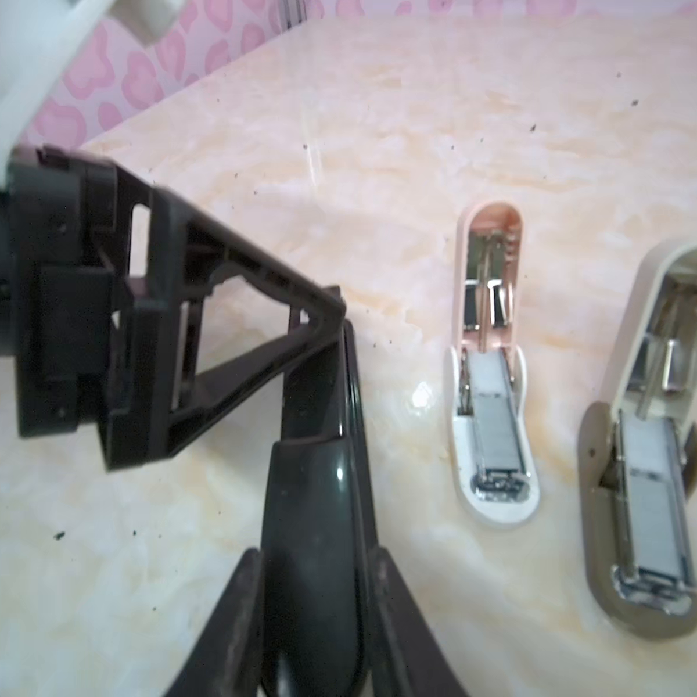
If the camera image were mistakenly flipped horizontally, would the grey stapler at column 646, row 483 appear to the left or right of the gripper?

left

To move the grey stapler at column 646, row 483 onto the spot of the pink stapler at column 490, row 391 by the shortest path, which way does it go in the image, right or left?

left

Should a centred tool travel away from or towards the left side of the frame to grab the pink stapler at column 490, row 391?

away from

